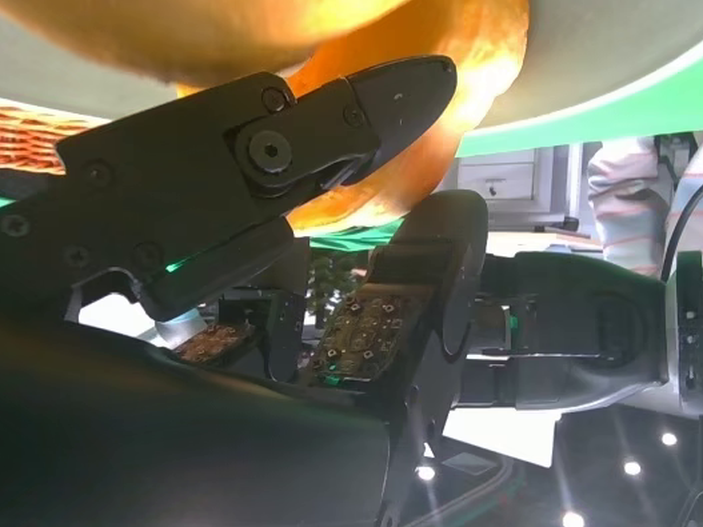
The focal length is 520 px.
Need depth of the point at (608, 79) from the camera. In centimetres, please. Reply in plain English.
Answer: The distance between the lens and the point at (608, 79) is 12.7 cm.
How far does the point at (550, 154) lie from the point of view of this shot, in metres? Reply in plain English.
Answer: In this image, the depth of the point at (550, 154) is roughly 1.885 m.
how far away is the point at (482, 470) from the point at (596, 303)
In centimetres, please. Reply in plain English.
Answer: The actual distance between the point at (596, 303) and the point at (482, 470) is close to 466.9 cm.
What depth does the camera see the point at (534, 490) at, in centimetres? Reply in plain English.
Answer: The depth of the point at (534, 490) is 418.4 cm.
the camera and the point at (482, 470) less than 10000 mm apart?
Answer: yes
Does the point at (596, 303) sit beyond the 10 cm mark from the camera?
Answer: yes
